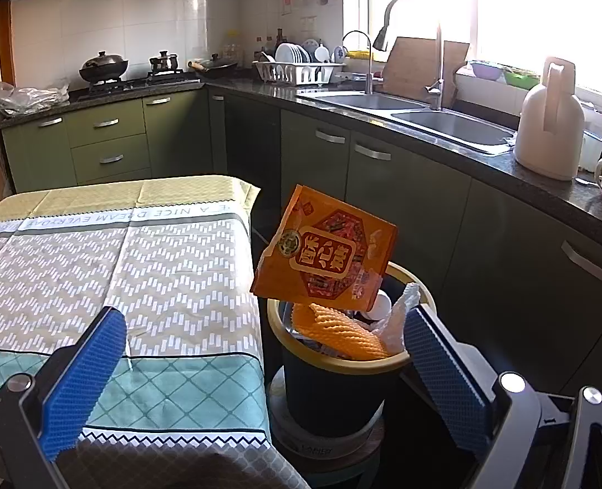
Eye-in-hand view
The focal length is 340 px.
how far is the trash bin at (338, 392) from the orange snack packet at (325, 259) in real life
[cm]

19.0 centimetres

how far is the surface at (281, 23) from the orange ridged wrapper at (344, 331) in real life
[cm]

214.7 centimetres

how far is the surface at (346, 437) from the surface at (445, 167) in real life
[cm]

56.0 centimetres

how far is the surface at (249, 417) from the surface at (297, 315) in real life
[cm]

13.8 centimetres

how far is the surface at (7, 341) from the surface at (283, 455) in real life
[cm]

49.1 centimetres

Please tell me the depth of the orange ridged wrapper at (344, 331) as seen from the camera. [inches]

14.6 inches

